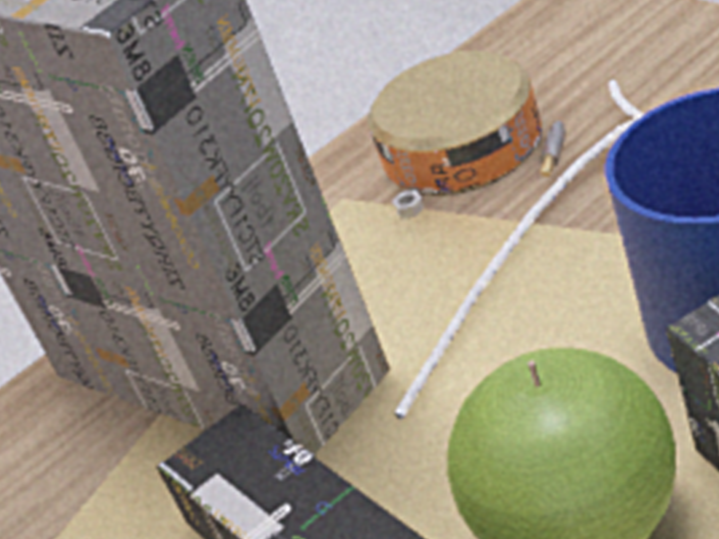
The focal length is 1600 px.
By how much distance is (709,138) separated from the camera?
0.658m

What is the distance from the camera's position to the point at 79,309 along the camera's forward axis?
0.708 m

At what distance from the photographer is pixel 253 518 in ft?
1.987

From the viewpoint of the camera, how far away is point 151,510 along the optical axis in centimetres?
68.1

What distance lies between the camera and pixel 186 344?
0.666m

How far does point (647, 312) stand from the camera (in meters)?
0.640

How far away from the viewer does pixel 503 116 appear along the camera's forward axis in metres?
0.779
